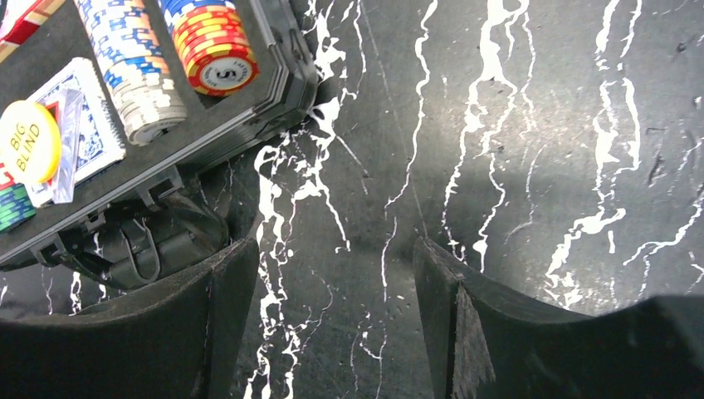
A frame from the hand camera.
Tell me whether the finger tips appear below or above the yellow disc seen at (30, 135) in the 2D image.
below
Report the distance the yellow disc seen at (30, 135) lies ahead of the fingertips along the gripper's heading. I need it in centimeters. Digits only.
9
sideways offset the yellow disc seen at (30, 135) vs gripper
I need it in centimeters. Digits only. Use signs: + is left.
18
